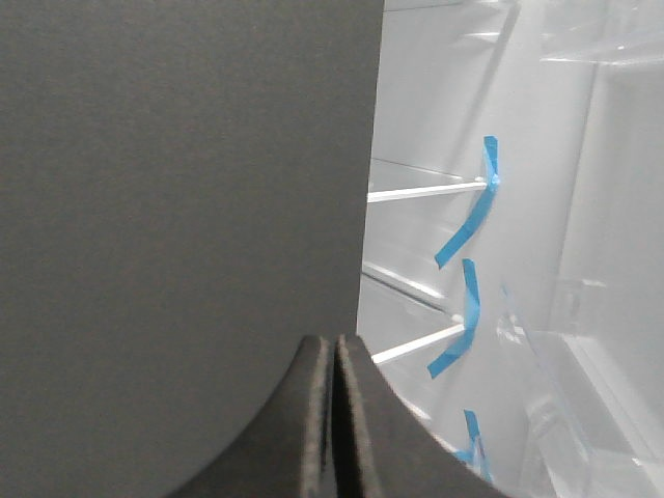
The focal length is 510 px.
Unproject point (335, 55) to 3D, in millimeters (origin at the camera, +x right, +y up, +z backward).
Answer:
(2, 123, -369)

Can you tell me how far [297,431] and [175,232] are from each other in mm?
279

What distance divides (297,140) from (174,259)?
0.396 feet

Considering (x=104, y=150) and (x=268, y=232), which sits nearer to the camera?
(x=104, y=150)

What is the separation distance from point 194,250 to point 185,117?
0.088m

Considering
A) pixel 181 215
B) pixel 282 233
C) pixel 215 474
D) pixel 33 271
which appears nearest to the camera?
pixel 215 474

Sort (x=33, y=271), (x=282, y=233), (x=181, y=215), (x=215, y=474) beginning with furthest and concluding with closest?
(x=282, y=233) → (x=181, y=215) → (x=33, y=271) → (x=215, y=474)

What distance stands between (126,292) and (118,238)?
0.119 feet

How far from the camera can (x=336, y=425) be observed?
94 mm

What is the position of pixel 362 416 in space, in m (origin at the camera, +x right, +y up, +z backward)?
(0.005, -0.029, -0.078)

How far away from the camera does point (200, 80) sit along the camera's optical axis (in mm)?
319

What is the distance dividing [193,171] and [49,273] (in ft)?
0.334

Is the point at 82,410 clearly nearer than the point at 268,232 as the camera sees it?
Yes

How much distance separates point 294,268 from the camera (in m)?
0.401

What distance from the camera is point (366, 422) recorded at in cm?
7.6

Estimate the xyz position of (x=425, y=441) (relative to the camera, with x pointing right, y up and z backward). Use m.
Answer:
(0.013, -0.030, -0.072)

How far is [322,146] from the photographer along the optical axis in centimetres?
38.5

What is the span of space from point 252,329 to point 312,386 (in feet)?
1.030

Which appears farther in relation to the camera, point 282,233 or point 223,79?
point 282,233

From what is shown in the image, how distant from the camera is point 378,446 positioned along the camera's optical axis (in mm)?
70

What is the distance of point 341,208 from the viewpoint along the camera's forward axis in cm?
41.2

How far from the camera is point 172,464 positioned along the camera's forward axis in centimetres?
38.1

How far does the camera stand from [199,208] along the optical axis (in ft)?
1.115
